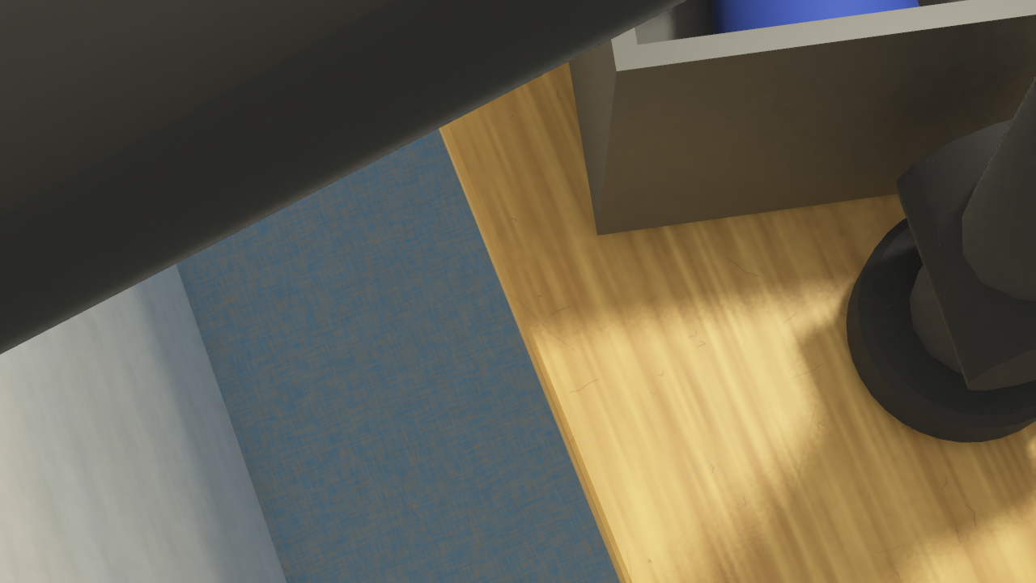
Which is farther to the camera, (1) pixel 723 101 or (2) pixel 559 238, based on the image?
(2) pixel 559 238

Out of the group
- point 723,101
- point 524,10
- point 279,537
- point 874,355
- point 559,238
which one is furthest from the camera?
point 279,537

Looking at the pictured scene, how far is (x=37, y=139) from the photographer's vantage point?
28.2 centimetres

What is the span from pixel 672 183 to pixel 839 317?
0.098 meters

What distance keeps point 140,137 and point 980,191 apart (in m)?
0.368

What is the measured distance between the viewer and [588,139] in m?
0.727

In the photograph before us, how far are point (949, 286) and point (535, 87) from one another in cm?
22.2

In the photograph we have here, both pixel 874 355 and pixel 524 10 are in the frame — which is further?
pixel 874 355

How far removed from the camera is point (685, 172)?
692 mm

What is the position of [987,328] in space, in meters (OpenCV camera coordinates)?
(0.158, 0.012, 0.609)

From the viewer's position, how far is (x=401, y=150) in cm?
174.6

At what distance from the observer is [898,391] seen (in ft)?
2.292

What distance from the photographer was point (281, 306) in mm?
1702

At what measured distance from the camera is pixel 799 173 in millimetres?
712

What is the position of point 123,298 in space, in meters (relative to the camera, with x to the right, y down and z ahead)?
(-0.257, 0.004, 1.177)

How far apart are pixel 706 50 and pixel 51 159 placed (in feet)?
1.115

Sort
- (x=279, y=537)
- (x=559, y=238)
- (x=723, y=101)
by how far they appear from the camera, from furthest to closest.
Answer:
(x=279, y=537), (x=559, y=238), (x=723, y=101)

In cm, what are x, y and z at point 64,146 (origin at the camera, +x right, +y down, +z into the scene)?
(-7.0, -2.2, 28.1)

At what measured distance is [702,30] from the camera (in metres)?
0.773

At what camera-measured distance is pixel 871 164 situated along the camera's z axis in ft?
2.343

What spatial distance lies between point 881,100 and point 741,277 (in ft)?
0.406

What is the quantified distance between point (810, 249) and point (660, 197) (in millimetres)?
76
